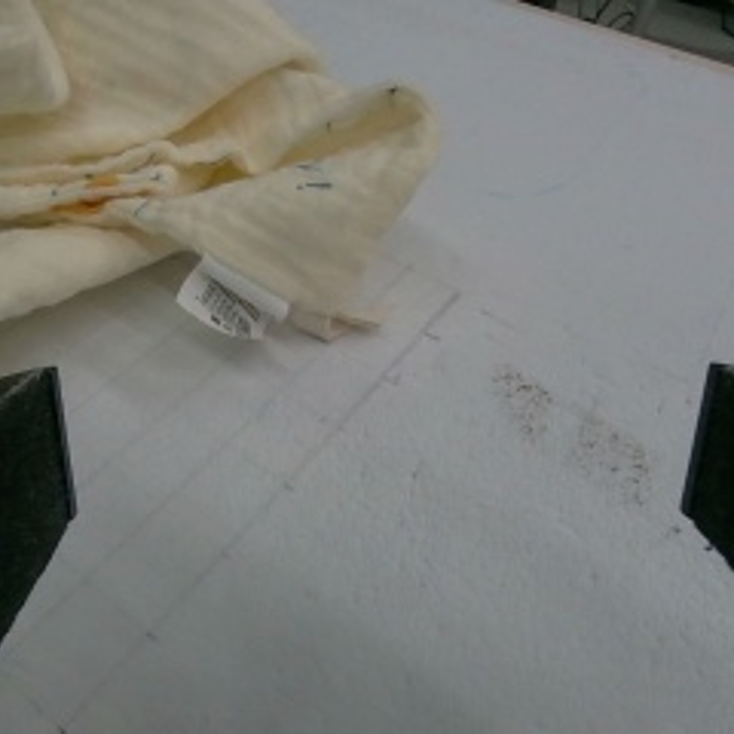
Input: If one arm comes in from the left edge of the photo and another from the right, which arm is farther from the white tag at <227, 301>, left or right?
Output: Right.
Input: Suppose the image is mirrored across its vertical midline. Is the white tag at <227, 301> then left or right of centre?
Output: Right.
